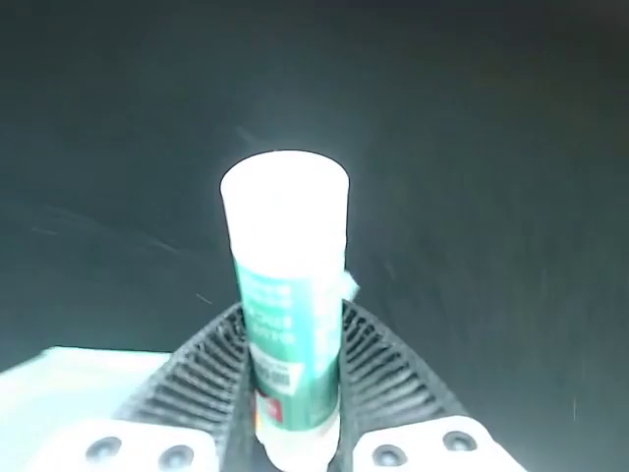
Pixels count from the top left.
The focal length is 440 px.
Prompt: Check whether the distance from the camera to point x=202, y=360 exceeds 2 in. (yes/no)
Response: Yes

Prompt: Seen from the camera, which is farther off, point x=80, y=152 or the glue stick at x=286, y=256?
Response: Point x=80, y=152

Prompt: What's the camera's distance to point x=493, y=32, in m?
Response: Approximately 0.326 m

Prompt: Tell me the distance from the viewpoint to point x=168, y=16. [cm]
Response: Approximately 36.2 cm

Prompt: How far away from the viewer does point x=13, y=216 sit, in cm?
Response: Approximately 35.2 cm

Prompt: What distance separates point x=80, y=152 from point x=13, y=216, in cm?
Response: Approximately 7.3 cm

